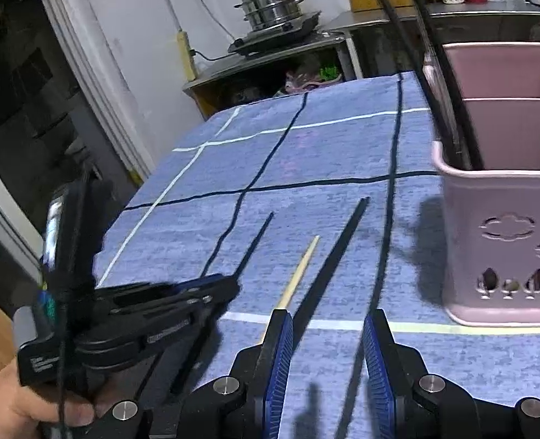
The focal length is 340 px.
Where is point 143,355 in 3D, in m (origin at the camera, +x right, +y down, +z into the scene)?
(-0.072, 0.072, 0.166)

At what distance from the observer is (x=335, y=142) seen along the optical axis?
0.40 m

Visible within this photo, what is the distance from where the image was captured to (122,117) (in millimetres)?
1236

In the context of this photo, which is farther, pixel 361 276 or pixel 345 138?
pixel 345 138

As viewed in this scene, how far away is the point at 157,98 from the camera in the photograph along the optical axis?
4.270ft

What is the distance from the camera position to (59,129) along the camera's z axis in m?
2.85

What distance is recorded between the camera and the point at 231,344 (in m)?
0.23

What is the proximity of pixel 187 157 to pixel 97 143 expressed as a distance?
1598 mm

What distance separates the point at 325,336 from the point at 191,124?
1.42 m

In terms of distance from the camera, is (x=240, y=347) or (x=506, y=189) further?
(x=240, y=347)

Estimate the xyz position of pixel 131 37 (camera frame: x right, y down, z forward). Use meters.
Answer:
(-0.589, -0.729, 1.147)

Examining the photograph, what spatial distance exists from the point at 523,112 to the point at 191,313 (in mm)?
216

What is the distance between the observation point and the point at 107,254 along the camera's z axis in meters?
0.42

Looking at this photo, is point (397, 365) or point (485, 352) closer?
point (397, 365)

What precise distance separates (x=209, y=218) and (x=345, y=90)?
12.53 inches

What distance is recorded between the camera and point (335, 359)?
7.57 inches

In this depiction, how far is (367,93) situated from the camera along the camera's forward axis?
48.8 cm

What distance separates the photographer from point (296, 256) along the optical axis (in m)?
0.28

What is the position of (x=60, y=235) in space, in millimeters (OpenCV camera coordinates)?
(-110, 6, 151)

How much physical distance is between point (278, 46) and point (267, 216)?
3.644 feet

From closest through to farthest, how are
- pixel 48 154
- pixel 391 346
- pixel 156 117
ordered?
pixel 391 346 < pixel 156 117 < pixel 48 154

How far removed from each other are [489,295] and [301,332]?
12.4cm

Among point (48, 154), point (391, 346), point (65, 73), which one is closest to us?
point (391, 346)
